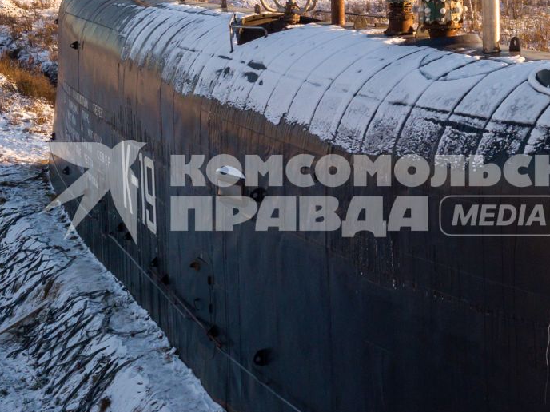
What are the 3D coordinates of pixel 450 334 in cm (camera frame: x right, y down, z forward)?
(114, 83, 639)

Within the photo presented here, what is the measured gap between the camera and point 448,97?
6473 millimetres

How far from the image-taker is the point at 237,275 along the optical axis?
366 inches

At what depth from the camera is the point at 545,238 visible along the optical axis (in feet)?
18.4

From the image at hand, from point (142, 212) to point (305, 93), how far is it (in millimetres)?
4893

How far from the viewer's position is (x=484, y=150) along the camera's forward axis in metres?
5.98

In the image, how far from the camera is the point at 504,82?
6.24m

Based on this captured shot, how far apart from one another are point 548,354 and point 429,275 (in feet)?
3.43

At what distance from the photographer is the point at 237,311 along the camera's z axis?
943 centimetres

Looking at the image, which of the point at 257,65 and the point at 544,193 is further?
the point at 257,65

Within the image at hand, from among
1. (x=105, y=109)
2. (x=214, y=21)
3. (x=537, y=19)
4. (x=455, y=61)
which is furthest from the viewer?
(x=537, y=19)

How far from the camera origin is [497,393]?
6109 mm

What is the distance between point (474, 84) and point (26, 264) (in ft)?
35.2

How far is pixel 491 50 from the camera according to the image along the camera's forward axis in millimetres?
7184

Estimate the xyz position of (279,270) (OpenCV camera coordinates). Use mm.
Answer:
(44, 542, 8435)

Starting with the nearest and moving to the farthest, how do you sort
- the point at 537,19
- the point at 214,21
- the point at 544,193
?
the point at 544,193 → the point at 214,21 → the point at 537,19

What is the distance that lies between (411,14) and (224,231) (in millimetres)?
2689

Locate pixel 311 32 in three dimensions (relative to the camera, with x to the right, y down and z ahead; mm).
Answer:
(335, -1576, 8986)

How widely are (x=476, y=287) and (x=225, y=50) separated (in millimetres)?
4500

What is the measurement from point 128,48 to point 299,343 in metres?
5.65

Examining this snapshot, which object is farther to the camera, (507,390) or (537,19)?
(537,19)

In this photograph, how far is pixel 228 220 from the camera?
30.7ft
